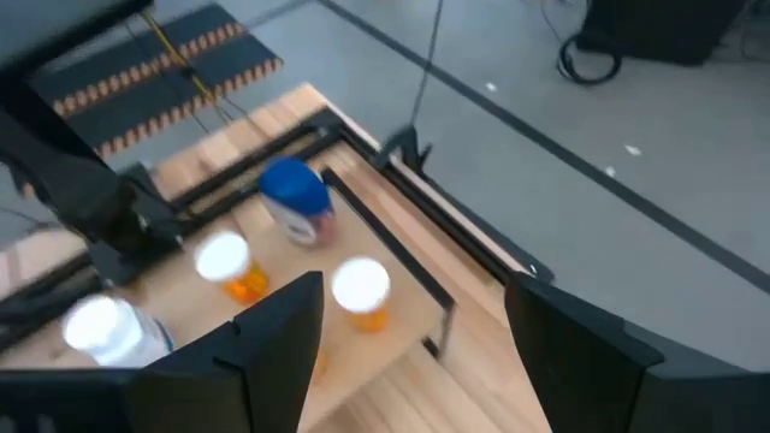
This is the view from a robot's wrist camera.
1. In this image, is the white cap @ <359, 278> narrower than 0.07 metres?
Yes
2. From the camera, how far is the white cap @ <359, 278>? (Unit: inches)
12.3 inches
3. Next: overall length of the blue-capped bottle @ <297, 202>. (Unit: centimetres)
9.5 centimetres
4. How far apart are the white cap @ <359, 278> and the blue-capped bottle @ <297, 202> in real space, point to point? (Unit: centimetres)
8.7 centimetres
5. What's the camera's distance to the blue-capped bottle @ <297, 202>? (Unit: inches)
13.4 inches
